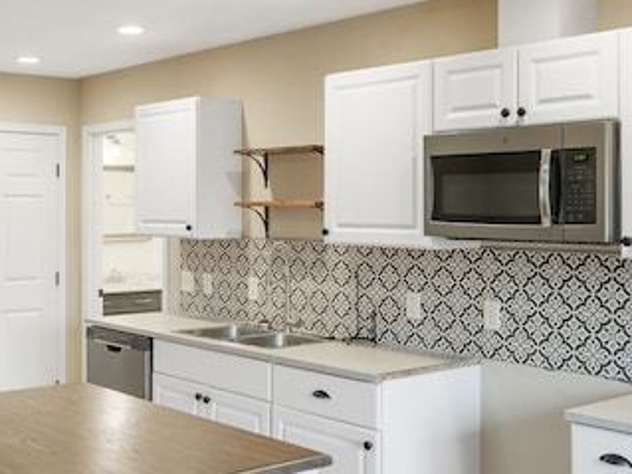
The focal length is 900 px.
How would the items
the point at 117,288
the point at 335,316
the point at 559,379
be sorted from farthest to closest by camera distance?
1. the point at 117,288
2. the point at 335,316
3. the point at 559,379

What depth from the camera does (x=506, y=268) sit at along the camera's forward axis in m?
3.77

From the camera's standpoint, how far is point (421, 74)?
11.9 feet

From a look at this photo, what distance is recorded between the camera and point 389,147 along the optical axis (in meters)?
3.77

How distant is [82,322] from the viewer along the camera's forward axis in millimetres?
6275

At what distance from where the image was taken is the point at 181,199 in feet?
15.9

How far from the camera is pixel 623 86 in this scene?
304cm

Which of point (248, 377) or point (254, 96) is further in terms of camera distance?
point (254, 96)

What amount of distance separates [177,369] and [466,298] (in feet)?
4.84

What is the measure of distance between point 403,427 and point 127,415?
126 centimetres

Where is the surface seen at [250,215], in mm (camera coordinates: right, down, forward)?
(-362, -120, 4934)

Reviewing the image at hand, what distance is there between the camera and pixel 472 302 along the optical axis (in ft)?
12.8

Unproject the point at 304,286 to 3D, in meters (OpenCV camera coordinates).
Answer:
(-0.07, 0.25, 4.61)

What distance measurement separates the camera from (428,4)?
4.05 m

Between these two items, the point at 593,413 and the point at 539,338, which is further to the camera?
the point at 539,338

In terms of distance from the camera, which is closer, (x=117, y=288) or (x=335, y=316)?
(x=335, y=316)

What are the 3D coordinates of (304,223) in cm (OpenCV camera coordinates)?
(-7, -7, 462)

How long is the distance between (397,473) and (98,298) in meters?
3.33

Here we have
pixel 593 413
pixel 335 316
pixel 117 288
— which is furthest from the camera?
pixel 117 288

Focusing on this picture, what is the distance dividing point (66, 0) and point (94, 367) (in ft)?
6.96

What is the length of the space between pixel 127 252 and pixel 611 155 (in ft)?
15.2

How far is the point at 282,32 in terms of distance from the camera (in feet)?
15.5

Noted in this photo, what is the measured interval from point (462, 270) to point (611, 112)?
42.3 inches
